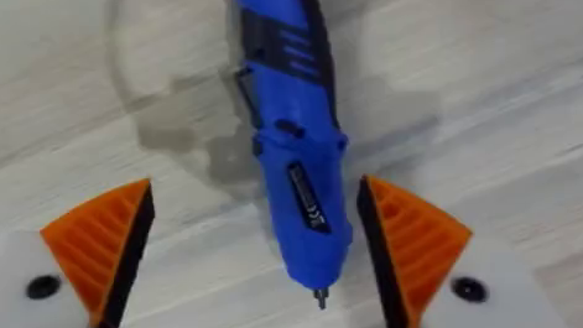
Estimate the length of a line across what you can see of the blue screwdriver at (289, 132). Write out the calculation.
Actual size ≈ 4.9 cm
Edge pixels: (253, 139), (338, 124)
Size in the image = √((338 − 253)² + (139 − 124)²) = 86 px
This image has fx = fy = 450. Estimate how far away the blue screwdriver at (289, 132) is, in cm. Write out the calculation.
Distance = focal length × actual size ÷ size in the image = 450 × 4.9 ÷ 86 = 25.6 cm
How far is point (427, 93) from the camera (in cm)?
28.6
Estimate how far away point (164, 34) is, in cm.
26.8
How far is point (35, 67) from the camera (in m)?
0.273
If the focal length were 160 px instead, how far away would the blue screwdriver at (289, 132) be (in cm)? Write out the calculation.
Distance = focal length × actual size ÷ size in the image = 160 × 4.9 ÷ 86 = 9.1 cm
